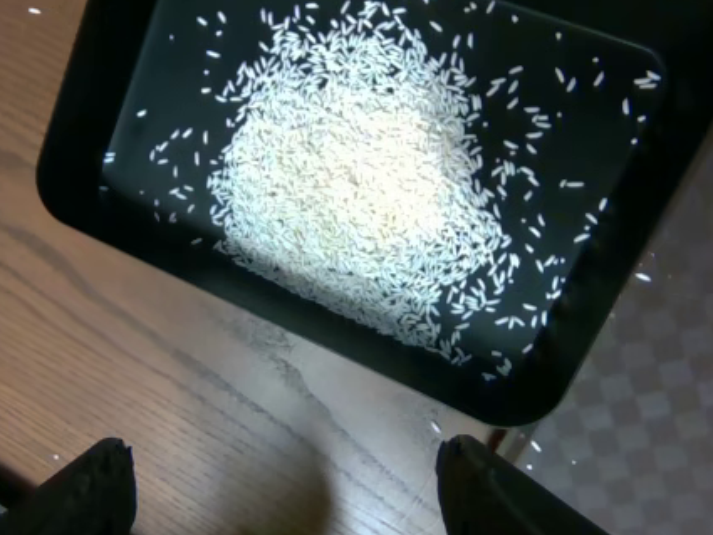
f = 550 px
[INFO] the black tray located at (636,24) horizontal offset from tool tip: right: 15.1 cm
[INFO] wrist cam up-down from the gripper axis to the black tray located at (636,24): up: 6.7 cm
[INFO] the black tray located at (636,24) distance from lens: 22.8 cm
